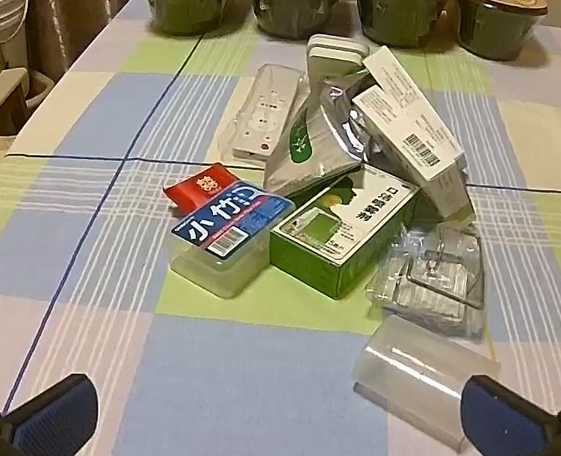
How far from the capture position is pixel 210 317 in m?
0.35

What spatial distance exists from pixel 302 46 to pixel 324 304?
1.351 ft

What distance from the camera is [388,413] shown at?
0.30 m

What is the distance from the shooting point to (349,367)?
12.69 inches

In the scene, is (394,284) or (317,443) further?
(394,284)

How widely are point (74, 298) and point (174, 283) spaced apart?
70 millimetres

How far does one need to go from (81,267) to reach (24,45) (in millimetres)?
1443

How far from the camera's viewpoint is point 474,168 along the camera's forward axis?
0.48 m

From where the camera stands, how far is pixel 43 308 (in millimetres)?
350

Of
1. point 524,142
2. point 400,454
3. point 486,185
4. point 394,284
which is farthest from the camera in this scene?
point 524,142

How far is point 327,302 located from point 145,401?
13.3cm

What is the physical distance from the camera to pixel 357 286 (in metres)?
0.37

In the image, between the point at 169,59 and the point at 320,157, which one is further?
the point at 169,59

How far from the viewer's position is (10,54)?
146.7 centimetres

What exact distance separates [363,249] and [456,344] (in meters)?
0.09

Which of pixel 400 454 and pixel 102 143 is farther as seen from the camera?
pixel 102 143

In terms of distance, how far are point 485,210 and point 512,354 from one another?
0.15 metres

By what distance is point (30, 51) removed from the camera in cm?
161.3

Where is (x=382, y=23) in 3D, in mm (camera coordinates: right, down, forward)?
(126, -255, 657)

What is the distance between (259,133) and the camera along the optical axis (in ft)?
1.62

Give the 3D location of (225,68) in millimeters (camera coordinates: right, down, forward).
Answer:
(-63, -182, 618)

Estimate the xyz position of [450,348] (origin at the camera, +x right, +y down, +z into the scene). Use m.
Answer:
(0.098, 0.069, 0.307)

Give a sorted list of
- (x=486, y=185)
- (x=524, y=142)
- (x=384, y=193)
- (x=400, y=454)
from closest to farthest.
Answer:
(x=400, y=454) < (x=384, y=193) < (x=486, y=185) < (x=524, y=142)
